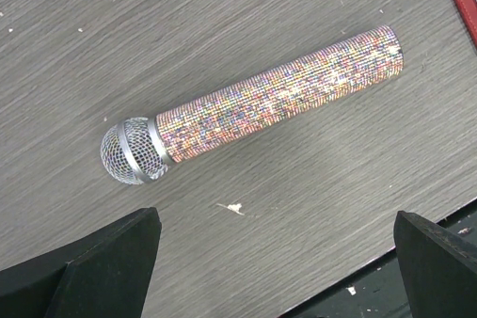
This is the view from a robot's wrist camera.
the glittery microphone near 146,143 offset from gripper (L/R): Left: 3.6 in.
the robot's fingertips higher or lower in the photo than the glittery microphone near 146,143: Lower.
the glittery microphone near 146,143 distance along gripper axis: 4.5 in.
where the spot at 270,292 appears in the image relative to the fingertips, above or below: Below.
